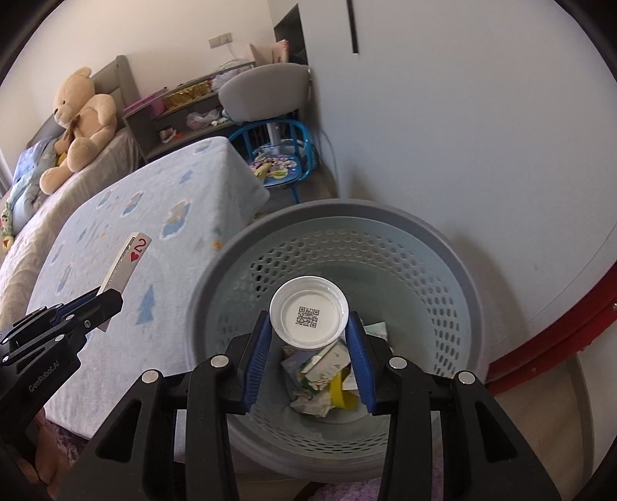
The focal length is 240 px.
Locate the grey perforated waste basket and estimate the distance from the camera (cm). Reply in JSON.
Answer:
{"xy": [429, 257], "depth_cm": 22.4}

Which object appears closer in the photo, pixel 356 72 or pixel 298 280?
pixel 298 280

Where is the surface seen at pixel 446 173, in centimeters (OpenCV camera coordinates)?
(18.3, -11.3, 26.3)

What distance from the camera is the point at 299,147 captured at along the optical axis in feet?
3.407

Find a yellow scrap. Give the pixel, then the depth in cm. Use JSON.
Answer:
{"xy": [339, 389], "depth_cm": 30.0}

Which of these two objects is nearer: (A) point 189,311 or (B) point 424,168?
(A) point 189,311

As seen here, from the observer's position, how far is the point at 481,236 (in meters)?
0.228

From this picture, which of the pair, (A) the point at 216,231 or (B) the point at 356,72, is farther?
(B) the point at 356,72

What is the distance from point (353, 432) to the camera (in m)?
0.297

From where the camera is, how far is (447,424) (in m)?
0.054

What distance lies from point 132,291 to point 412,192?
1.504 feet

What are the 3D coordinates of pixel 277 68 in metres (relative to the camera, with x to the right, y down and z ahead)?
(-0.111, -0.676, 0.641)

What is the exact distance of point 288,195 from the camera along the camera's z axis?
1023 millimetres

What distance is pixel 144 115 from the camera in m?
1.019

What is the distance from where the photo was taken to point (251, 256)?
250 mm

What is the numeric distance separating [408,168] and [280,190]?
0.763m

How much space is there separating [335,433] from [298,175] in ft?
2.624

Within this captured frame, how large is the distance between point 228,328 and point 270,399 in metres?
0.136

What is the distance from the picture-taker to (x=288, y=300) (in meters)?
0.132
